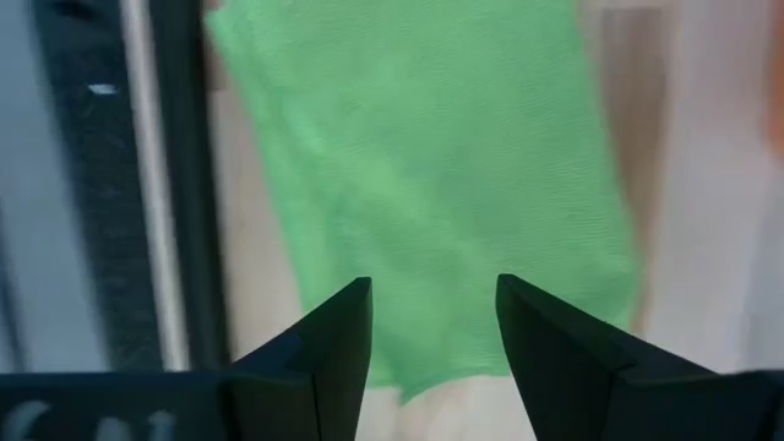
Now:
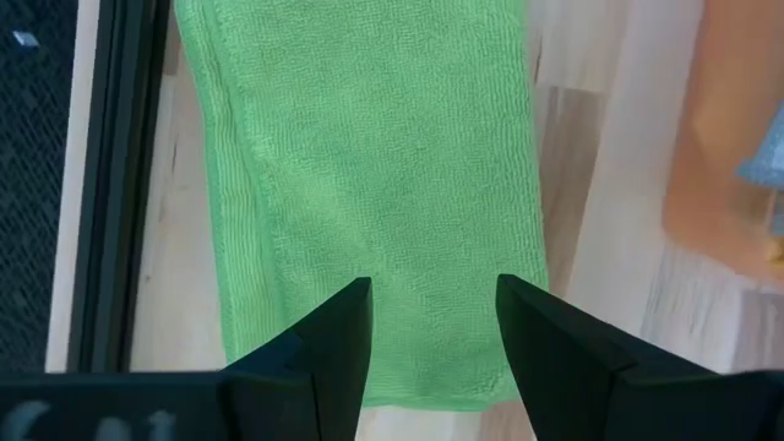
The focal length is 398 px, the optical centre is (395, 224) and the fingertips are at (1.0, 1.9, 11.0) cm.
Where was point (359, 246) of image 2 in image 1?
[424, 223]
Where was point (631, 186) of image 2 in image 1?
[720, 104]
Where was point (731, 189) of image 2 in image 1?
out of view
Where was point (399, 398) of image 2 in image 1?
[489, 367]
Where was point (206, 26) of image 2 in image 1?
[239, 35]
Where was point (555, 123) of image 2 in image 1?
[614, 51]
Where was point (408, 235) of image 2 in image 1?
[473, 204]
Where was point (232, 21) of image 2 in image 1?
[262, 24]
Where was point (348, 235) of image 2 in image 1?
[410, 214]
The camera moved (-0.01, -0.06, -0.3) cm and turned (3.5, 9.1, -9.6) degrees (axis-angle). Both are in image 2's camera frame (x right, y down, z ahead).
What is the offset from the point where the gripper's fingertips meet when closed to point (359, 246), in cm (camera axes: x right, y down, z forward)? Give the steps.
In image 1: (424, 223)
Lens distortion: small
Without the rotation = (424, 223) rotated by (-3.5, -9.1, 9.6) degrees = (359, 247)
Disparity in y = 247 − 246 = 1 px, too small to triangulate
Depth by eye ≈ 19.1 cm
Right of the camera = (x − centre x) × depth / focal length = (359 − 395) × 19.1 / 398 = -1.7 cm
Down from the camera = (y − centre y) × depth / focal length = (246 − 224) × 19.1 / 398 = 1.1 cm
From the fingertips = (right, down, depth) − fingertips = (-1.7, 1.1, 19.1) − (1.0, 1.9, 11.0) = (-2.7, -0.8, 8.1) cm
Is that point where the fingertips would close? no
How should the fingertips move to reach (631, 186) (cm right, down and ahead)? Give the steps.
In image 1: (720, 104)
Lens distortion: small
Without the rotation = (720, 104) rotated by (-3.5, -9.1, 9.6) degrees = (634, 185)
Disparity in x = 634 − 631 = 3 px, too small to triangulate
Depth by eye ≈ 20.3 cm
Right of the camera = (x − centre x) × depth / focal length = (631 − 395) × 20.3 / 398 = 12.0 cm
Down from the camera = (y − centre y) × depth / focal length = (186 − 224) × 20.3 / 398 = -1.9 cm
From the fingertips = (right, down, depth) − fingertips = (12.0, -1.9, 20.3) − (1.0, 1.9, 11.0) = (11.0, -3.8, 9.3) cm
Is that point where the fingertips would close? no
